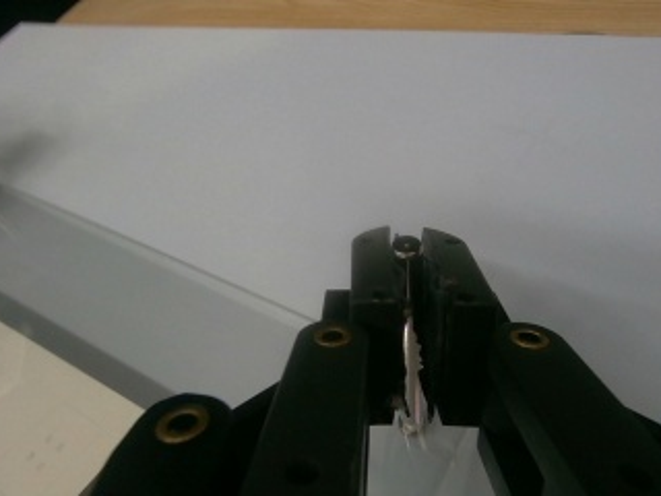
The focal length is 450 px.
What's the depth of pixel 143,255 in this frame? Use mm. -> 220 mm
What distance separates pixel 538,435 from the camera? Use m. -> 0.053 m
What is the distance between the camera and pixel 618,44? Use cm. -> 17.9 cm
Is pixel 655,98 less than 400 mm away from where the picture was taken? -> Yes
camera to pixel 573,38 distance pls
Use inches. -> 7.5 in
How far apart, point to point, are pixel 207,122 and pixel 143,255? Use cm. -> 8.8 cm
